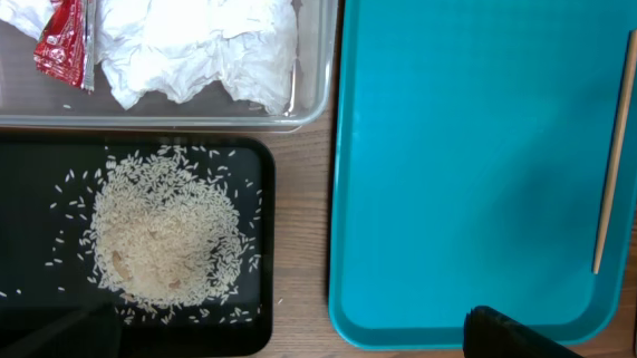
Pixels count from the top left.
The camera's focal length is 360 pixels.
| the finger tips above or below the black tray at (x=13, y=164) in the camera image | below |
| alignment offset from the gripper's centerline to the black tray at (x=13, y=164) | left: 23.6 cm, down: 4.0 cm |
